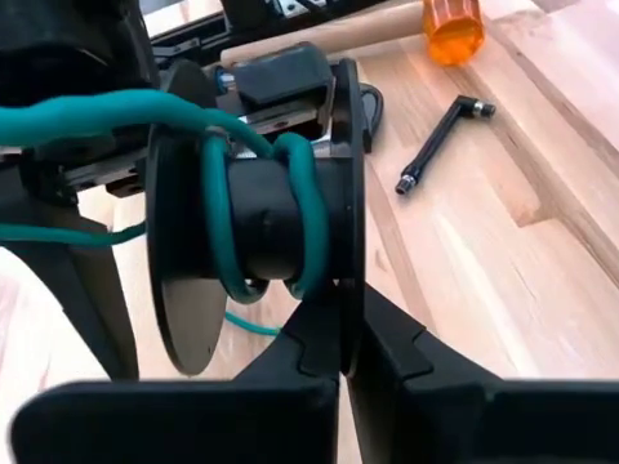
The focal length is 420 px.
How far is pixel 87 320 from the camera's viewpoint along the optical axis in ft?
0.465

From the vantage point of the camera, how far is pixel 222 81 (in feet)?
1.391

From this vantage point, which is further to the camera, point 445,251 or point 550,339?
point 445,251

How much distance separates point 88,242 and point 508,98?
0.334 metres

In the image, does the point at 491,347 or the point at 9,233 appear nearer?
the point at 9,233

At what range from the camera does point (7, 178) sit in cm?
13.7

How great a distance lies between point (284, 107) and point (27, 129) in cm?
9.1

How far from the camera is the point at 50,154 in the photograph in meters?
0.145

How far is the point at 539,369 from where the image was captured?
233 millimetres

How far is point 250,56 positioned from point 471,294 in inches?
12.39

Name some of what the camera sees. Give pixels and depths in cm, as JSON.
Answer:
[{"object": "hex key", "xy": [440, 139], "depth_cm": 32.8}, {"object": "black spool", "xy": [253, 224], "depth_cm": 10.2}]

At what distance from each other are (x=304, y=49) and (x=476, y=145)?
0.229 metres

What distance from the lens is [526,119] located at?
1.084 feet

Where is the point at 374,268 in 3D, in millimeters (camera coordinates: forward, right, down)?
(290, 45, 25)

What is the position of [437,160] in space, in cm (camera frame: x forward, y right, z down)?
(32.9, 10.0, -5.6)

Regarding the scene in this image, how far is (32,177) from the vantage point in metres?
0.143

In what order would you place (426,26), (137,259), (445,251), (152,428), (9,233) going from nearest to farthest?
1. (152,428)
2. (9,233)
3. (445,251)
4. (137,259)
5. (426,26)

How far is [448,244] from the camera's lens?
287 millimetres
